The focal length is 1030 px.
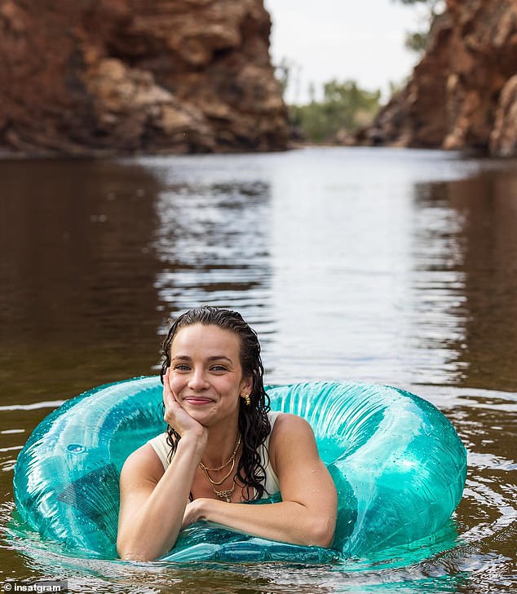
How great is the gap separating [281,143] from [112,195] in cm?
4644

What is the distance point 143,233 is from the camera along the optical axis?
16359 millimetres

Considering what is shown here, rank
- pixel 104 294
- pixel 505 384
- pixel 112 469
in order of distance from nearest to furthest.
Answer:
1. pixel 112 469
2. pixel 505 384
3. pixel 104 294

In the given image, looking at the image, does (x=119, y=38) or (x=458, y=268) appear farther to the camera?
(x=119, y=38)

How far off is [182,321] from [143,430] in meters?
1.23

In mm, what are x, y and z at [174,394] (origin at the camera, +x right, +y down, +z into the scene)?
(-301, 350, 3688)

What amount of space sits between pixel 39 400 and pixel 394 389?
2483 mm

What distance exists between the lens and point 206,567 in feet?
11.9

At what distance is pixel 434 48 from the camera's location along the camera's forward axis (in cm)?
7731

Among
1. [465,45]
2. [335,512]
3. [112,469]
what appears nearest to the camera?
[335,512]

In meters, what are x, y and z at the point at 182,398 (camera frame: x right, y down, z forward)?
(-0.27, 0.36, 3.69)

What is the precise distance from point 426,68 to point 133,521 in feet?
260

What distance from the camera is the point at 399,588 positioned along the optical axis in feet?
11.5

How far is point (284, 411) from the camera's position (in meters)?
5.05

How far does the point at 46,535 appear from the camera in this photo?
3.99 metres

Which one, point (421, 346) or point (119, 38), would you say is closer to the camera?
point (421, 346)

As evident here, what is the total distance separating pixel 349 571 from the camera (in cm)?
367

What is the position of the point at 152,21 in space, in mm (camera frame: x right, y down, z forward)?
(-6556, -16980, 63594)

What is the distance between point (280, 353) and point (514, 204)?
1437 cm

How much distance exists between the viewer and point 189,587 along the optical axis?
346cm

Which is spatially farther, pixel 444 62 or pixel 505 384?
pixel 444 62

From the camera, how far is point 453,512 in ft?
14.5

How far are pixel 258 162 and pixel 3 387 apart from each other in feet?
139
